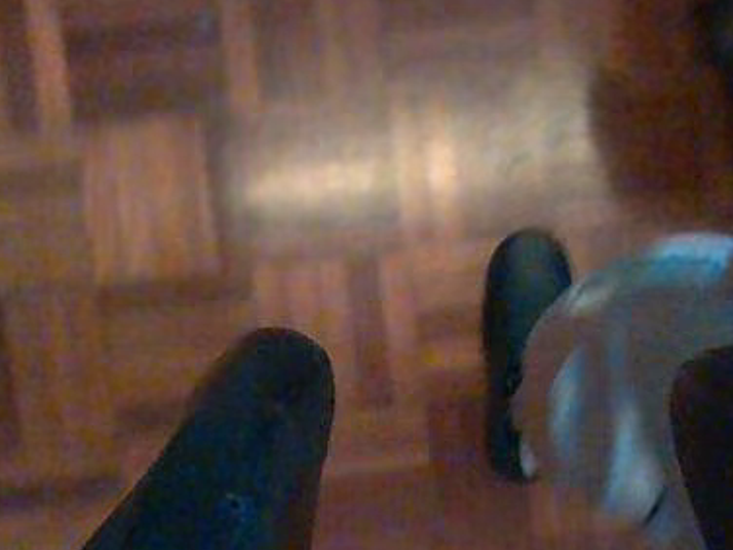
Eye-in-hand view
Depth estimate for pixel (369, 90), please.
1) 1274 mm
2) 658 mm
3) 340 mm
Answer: 2)
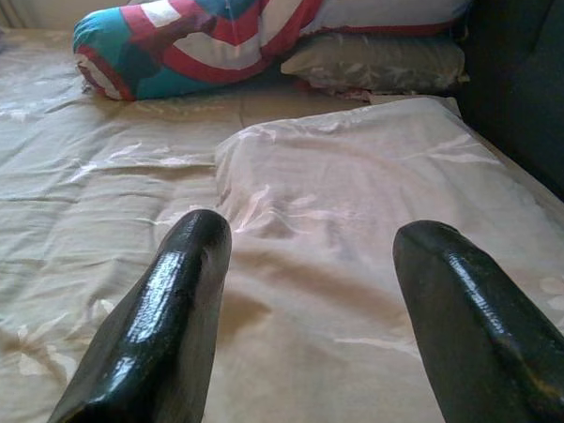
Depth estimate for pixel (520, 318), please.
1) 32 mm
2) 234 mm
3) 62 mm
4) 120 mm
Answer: 3)
